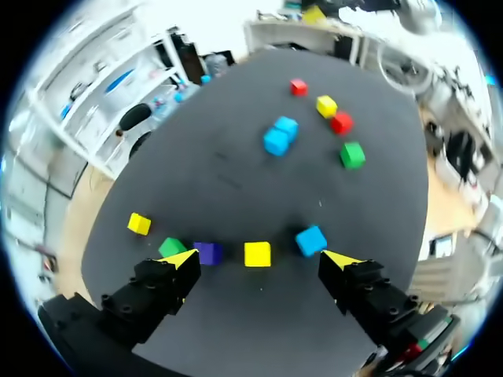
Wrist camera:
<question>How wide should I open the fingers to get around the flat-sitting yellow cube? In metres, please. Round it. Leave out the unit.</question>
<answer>0.03</answer>
